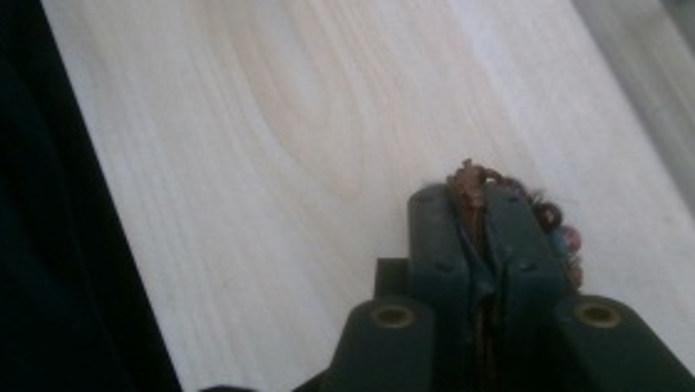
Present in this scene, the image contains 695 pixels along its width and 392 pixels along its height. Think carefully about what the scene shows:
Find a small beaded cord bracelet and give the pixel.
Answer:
[470, 184]

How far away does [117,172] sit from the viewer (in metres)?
0.164

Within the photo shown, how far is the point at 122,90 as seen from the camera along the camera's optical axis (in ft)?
0.550

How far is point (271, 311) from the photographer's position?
148mm

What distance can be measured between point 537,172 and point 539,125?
1.3 cm

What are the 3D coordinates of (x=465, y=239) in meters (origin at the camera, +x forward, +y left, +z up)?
(0.095, -0.021, -0.008)

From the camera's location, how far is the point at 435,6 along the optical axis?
151 millimetres

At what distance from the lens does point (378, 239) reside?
14.5cm

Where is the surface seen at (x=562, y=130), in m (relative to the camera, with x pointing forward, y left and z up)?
(0.139, -0.058, 0.018)

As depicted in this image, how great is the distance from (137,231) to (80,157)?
0.087 meters

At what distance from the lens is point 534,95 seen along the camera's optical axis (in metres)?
0.142

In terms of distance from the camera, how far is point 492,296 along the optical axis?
82 millimetres

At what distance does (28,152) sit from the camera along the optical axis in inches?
9.34

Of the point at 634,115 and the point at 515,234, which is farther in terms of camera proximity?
the point at 634,115

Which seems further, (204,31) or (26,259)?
(26,259)

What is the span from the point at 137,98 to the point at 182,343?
0.072m

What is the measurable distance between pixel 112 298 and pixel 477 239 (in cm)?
16.4
